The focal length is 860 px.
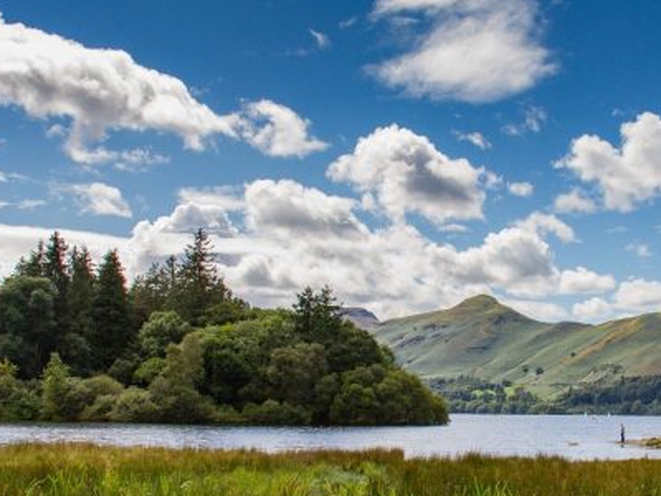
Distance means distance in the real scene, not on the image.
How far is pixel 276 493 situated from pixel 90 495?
7.66 feet

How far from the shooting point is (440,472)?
57.2 ft

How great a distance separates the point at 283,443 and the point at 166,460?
41.3 metres

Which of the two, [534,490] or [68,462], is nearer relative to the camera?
[534,490]

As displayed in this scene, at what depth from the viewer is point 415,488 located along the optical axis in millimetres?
14871

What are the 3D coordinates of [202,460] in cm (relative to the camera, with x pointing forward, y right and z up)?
(2144, -306, -515)

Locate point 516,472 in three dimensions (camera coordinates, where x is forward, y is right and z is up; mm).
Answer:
(17295, 3799, -4577)

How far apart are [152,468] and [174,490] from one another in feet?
21.2

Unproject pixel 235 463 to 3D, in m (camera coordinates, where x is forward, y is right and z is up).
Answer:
(21.50, -2.28, -5.27)

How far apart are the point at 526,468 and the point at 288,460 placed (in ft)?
23.6

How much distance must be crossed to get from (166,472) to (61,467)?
6.33 feet

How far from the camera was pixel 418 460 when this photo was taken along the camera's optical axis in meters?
21.2

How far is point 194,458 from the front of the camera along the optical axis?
2179 centimetres

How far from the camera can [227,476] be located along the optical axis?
16174mm

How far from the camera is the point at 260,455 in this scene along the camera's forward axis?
914 inches

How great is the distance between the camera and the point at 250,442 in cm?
6053

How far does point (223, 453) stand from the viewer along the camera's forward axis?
2328 centimetres

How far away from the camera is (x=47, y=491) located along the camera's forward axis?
12.2m

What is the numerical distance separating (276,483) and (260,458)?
9.44 meters
